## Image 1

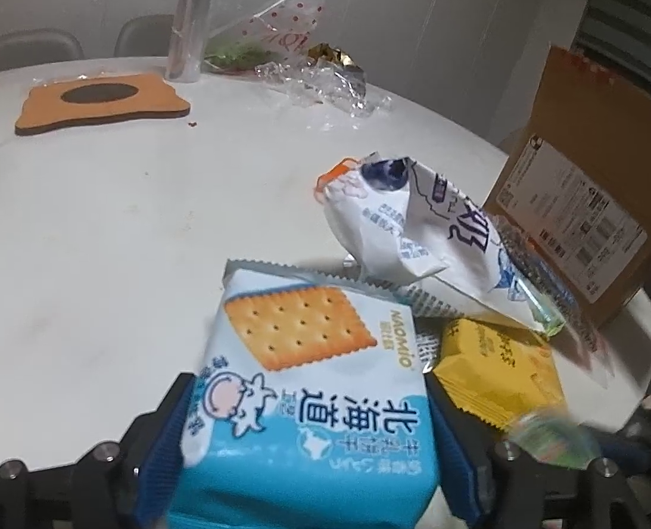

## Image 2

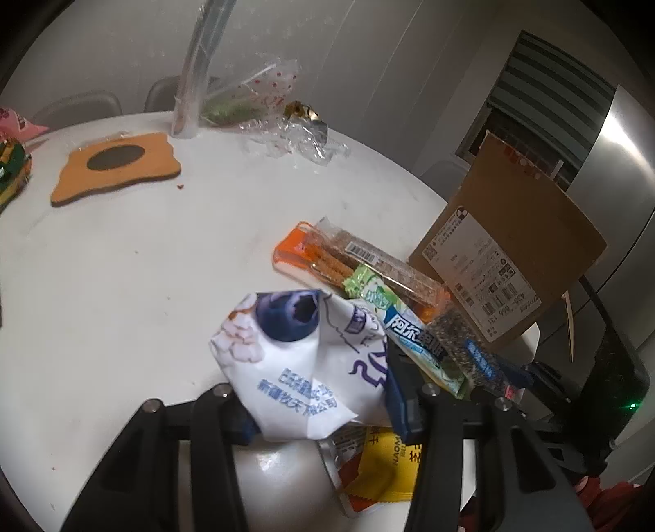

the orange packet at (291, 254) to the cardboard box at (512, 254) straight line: 207 mm
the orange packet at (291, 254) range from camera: 218 mm
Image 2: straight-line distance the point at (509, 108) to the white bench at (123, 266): 2208 mm
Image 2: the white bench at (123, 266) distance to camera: 151 mm
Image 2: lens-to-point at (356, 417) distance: 94 mm
